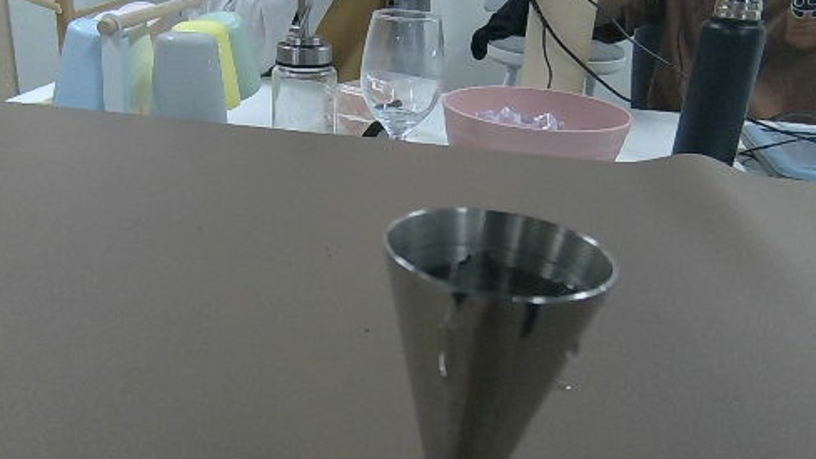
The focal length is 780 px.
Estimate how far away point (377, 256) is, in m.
0.432
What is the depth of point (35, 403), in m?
0.292
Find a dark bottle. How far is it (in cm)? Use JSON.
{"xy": [720, 69], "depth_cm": 87.0}
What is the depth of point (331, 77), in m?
0.698
